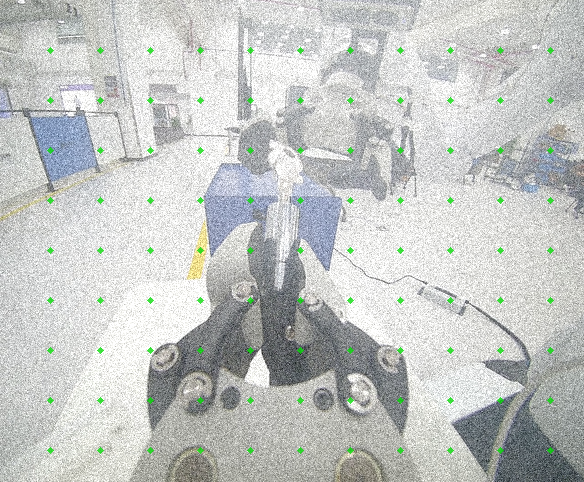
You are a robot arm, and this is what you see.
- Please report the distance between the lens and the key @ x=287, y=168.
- about 0.14 m
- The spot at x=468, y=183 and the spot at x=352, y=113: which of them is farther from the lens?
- the spot at x=468, y=183
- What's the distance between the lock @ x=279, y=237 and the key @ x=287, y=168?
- about 0.05 m
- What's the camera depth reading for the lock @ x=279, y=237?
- about 0.12 m
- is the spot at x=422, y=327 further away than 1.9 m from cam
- nope
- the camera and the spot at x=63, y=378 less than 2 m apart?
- yep
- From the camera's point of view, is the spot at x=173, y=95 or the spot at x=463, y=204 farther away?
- the spot at x=173, y=95
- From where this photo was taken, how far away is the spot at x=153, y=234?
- about 2.09 m
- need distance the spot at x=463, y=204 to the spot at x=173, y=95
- about 7.69 m
